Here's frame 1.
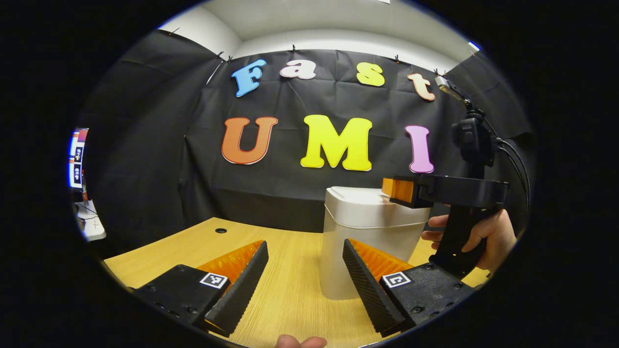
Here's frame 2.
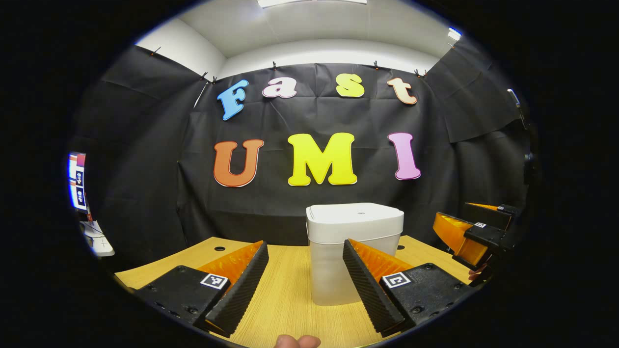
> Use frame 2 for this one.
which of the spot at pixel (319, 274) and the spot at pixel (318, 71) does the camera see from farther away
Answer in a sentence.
It would be the spot at pixel (318, 71).
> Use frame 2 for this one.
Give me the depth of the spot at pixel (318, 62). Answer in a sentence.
I'd say 0.912 meters.
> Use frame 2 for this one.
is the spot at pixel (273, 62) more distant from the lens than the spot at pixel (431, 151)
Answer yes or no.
yes
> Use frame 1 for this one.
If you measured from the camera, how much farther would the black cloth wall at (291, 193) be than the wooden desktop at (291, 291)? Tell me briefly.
0.429 meters farther.
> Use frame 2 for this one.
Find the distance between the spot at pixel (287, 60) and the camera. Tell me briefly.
Close to 0.954 meters.
